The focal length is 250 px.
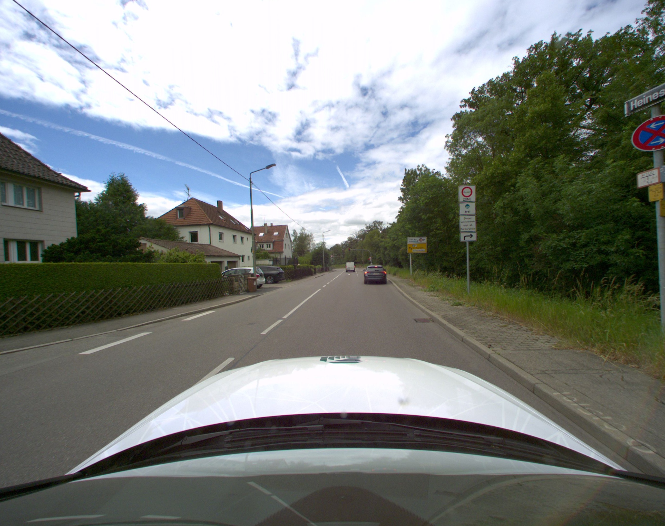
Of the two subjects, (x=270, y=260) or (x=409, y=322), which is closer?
(x=409, y=322)

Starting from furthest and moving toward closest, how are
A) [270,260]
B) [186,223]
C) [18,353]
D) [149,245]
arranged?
1. [270,260]
2. [186,223]
3. [149,245]
4. [18,353]

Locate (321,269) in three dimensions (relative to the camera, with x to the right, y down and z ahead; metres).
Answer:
(-3.27, 1.52, 50.88)

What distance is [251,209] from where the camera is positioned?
16.4m

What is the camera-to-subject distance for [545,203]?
12.2 m

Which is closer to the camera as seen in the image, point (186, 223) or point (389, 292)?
point (389, 292)

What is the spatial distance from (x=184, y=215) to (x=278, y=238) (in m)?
30.9

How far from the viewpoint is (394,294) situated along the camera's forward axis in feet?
42.5

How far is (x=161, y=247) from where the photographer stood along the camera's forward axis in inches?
705

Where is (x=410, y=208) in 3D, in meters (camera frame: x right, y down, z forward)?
(7.13, -5.06, 24.29)

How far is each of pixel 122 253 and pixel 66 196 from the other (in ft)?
18.9

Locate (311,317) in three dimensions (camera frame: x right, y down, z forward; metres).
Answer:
(-0.80, 1.70, 7.71)

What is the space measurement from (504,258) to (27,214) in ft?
94.6

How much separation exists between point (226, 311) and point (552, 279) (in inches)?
712

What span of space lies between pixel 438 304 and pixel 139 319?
990 cm

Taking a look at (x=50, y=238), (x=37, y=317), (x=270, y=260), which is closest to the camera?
(x=37, y=317)

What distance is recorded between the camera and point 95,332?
261 inches

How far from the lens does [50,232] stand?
45.3 ft

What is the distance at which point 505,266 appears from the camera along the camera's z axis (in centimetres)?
1728

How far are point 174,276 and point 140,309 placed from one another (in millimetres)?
2246

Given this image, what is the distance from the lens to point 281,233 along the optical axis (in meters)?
63.0

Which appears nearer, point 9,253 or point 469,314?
point 469,314

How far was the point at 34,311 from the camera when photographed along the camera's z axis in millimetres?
6459
